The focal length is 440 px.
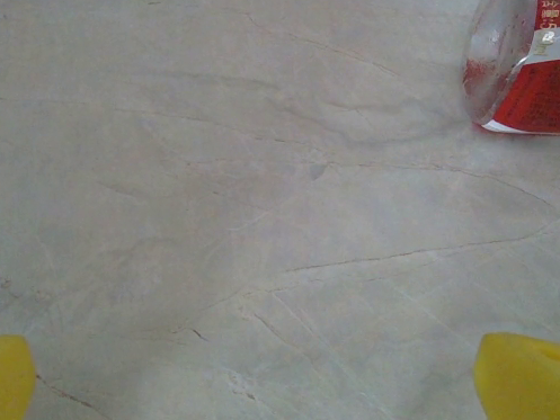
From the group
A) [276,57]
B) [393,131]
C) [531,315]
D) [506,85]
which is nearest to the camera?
[531,315]

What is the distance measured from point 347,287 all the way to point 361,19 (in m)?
0.186

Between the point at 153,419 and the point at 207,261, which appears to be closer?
the point at 153,419

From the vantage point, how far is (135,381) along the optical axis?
0.470 feet

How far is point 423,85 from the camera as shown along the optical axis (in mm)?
239

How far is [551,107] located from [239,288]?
149mm

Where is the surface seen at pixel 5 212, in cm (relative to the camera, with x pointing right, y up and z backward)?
(-11.7, -0.1, -18.0)

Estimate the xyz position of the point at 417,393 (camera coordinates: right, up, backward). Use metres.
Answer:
(0.044, -0.058, -0.146)

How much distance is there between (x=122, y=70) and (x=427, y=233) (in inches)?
7.12

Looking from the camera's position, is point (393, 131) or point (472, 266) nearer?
point (472, 266)

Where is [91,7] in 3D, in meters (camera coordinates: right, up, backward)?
(-0.124, 0.134, -0.278)

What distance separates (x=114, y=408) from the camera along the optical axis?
13.8cm

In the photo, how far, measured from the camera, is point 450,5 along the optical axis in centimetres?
28.9

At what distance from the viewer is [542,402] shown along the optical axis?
7.9 centimetres

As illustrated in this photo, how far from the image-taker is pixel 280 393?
14.3 centimetres

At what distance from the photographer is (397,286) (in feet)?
0.551

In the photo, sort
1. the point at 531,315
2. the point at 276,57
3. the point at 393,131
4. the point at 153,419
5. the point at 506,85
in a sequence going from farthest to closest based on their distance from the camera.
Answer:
1. the point at 276,57
2. the point at 393,131
3. the point at 506,85
4. the point at 531,315
5. the point at 153,419

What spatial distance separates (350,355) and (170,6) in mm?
243

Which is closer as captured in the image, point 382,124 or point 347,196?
point 347,196

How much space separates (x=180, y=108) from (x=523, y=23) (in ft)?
0.509

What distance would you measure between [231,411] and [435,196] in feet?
0.393

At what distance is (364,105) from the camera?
0.227m

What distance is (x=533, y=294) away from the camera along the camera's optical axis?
168 millimetres
